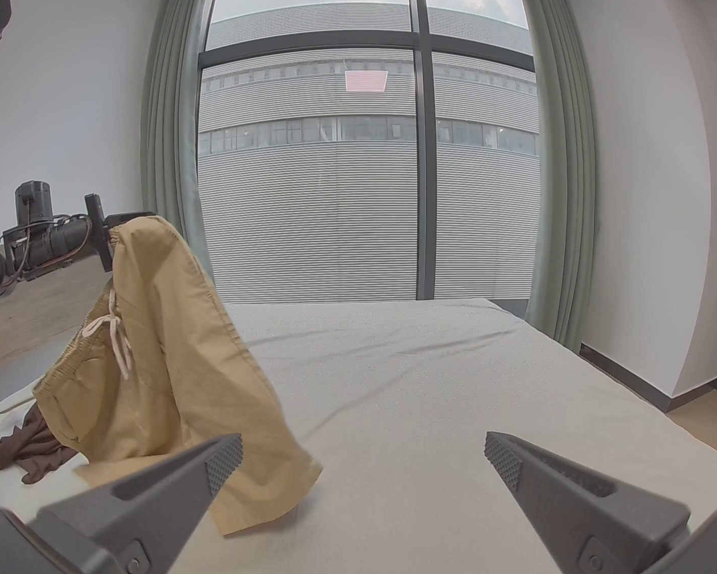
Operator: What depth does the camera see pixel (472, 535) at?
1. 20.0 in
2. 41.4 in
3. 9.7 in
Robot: 3
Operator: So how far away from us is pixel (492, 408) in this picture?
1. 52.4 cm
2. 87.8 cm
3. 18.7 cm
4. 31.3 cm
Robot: 1
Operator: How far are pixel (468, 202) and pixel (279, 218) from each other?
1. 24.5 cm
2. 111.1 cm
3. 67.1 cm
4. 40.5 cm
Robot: 2
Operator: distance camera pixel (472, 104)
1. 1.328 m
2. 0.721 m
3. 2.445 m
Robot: 1
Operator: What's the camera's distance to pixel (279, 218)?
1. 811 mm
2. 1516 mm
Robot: 2
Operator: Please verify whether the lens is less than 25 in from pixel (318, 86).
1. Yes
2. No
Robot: 2
